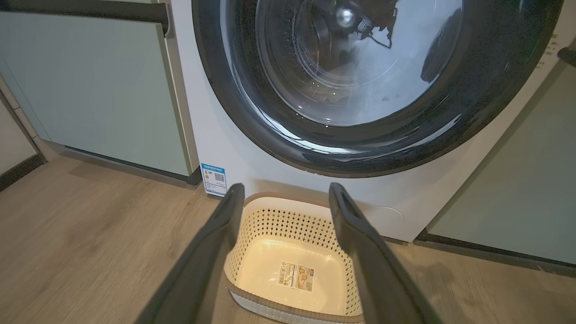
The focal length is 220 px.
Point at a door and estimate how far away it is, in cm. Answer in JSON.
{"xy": [360, 153], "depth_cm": 40.3}
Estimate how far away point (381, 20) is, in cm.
31.2
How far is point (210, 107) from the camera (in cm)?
45.8
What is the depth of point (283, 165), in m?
0.513
